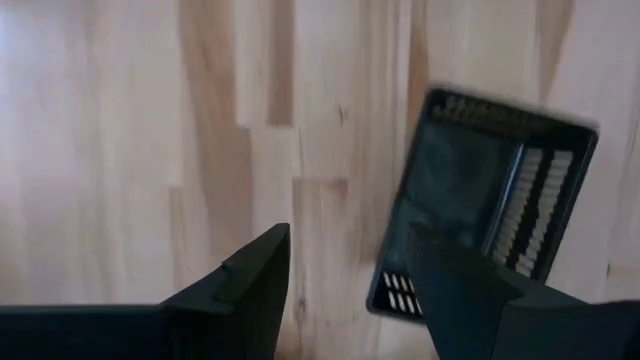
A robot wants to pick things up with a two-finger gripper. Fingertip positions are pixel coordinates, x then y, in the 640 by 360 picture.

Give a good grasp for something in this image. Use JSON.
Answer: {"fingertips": [[508, 173], [588, 171]]}

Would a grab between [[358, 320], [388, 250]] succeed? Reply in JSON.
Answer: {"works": true}

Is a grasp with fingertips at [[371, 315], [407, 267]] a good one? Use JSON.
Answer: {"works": true}

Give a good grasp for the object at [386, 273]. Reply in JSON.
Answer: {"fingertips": [[382, 323], [393, 252]]}

